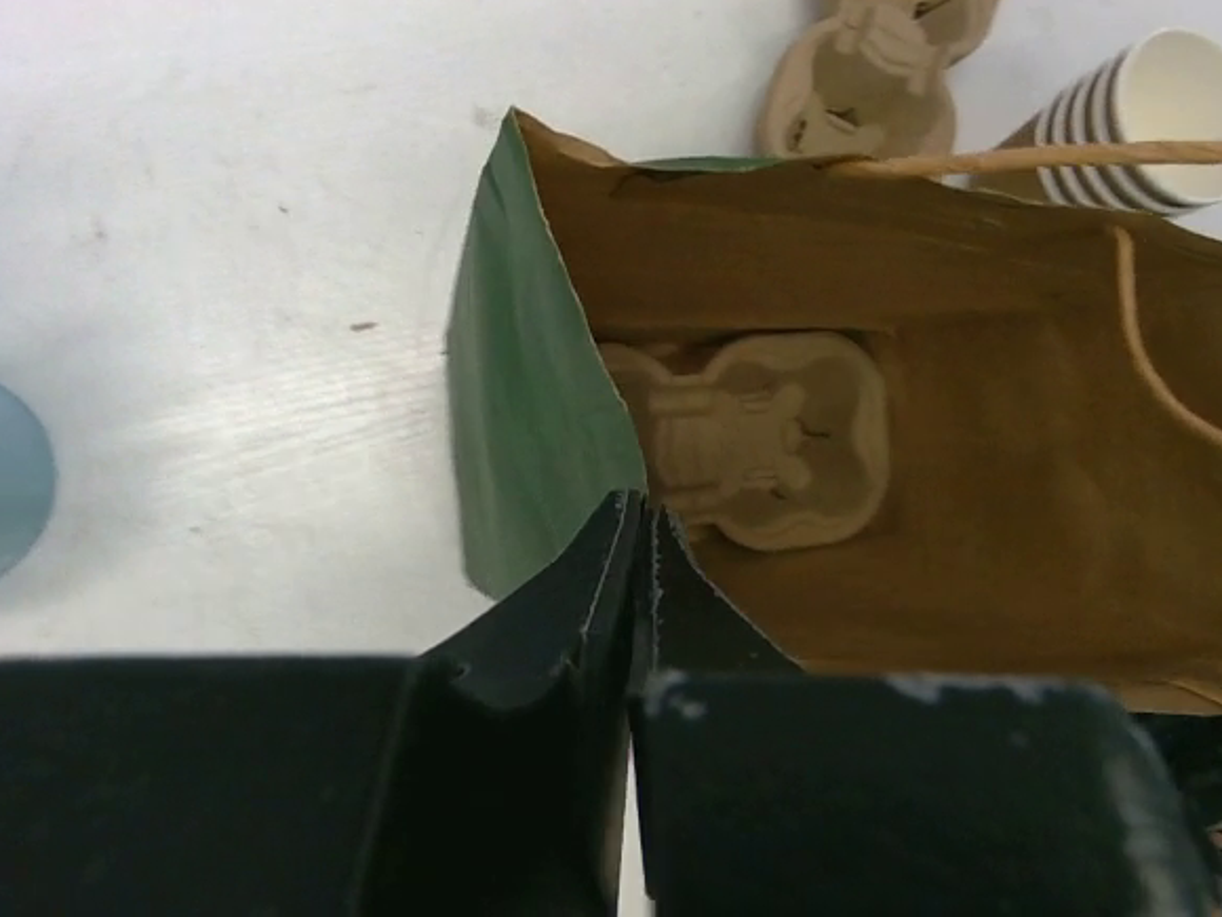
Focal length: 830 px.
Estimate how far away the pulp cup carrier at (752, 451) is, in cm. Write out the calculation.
Real size: about 9.6 cm
Endpoints: (743, 335), (760, 552)
Size in the image = sqrt((760 - 743)^2 + (552 - 335)^2) = 218 px
Depth = focal length * real size / size in the image = 830 * 9.6 / 218 = 36.6 cm
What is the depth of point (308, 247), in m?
0.412
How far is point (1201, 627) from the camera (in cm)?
24.8
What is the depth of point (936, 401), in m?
0.334
